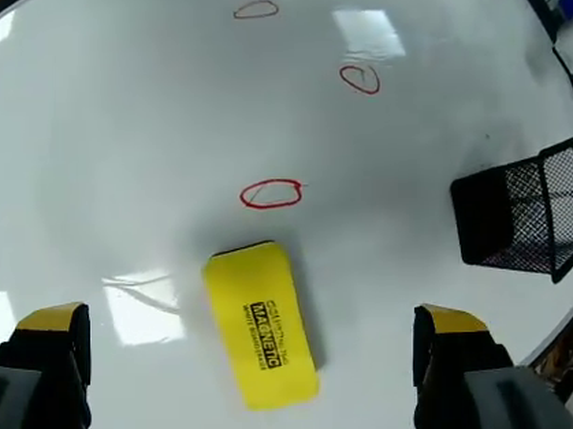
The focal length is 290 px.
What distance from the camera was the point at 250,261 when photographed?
163 millimetres

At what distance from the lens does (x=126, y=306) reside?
17.5 centimetres

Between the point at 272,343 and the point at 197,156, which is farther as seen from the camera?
the point at 197,156

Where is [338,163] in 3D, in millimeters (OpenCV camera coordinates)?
(37, -35, 198)

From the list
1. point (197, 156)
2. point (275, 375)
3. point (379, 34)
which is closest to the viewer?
point (275, 375)

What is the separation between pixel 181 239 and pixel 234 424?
0.501 feet

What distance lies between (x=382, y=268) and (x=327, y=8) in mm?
219

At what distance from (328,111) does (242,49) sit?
82 mm

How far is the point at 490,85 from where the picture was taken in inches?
8.80

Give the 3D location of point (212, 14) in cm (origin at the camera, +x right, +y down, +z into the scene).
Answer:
(-5.8, -16.6, 19.2)

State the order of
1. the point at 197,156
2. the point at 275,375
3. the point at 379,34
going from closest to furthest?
the point at 275,375, the point at 197,156, the point at 379,34

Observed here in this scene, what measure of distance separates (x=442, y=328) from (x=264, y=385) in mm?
125

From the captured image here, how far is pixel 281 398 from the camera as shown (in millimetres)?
160

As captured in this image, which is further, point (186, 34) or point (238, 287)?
point (186, 34)

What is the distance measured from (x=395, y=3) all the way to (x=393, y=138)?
15.1 cm

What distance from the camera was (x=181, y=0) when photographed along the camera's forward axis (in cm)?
18.9

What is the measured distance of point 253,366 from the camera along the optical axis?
0.160 meters

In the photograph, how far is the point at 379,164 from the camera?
0.202 m

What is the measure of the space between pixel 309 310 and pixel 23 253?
0.769 feet

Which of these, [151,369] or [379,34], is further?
[379,34]

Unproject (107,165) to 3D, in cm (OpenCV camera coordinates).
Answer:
(-12.9, -3.3, 17.8)

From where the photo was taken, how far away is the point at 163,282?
0.591ft

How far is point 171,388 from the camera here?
0.176 meters
